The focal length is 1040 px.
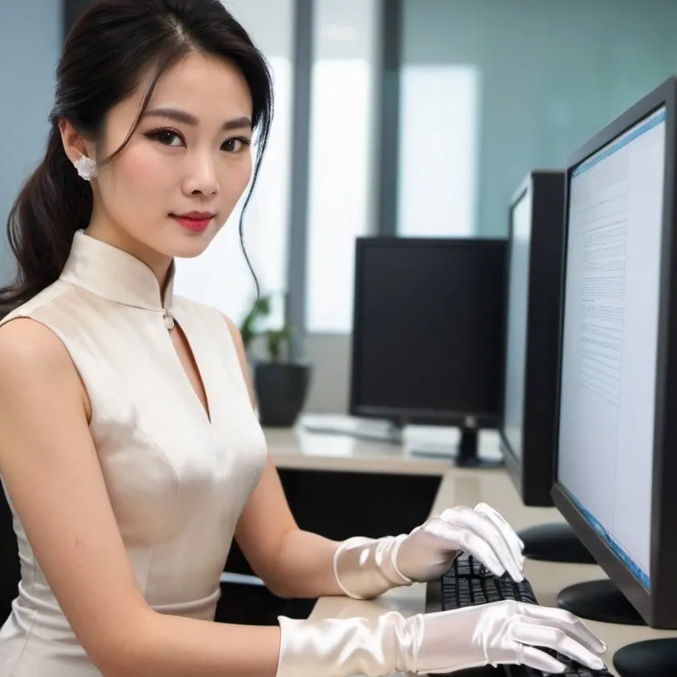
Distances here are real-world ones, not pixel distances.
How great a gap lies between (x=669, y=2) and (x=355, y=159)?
137 centimetres

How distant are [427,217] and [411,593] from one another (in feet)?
10.3

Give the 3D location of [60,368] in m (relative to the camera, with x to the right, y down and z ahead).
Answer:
(-0.27, 0.03, 1.03)

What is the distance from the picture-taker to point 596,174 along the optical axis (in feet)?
3.27

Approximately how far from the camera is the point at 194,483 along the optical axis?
42.8 inches

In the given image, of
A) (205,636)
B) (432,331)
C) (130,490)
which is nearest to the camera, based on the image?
(205,636)

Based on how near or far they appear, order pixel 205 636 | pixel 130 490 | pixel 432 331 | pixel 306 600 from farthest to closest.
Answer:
pixel 432 331, pixel 306 600, pixel 130 490, pixel 205 636

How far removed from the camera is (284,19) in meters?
3.70

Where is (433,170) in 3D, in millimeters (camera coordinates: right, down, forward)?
(377, -665, 4133)

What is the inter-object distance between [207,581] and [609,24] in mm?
3440

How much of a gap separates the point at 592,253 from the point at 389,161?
320 centimetres

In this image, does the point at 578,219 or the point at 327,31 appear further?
the point at 327,31

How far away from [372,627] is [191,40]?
642mm

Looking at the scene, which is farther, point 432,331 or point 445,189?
point 445,189

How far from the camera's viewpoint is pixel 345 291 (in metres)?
3.86

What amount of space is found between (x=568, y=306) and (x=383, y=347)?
104 cm

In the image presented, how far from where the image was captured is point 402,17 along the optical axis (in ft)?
13.6

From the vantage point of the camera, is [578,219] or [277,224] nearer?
[578,219]

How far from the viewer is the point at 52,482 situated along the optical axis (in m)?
0.95

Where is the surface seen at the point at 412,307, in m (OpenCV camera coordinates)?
(0.15, -0.06, 2.16)

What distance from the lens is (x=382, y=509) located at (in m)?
2.18

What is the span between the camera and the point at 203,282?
3057 mm

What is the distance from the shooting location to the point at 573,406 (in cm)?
110
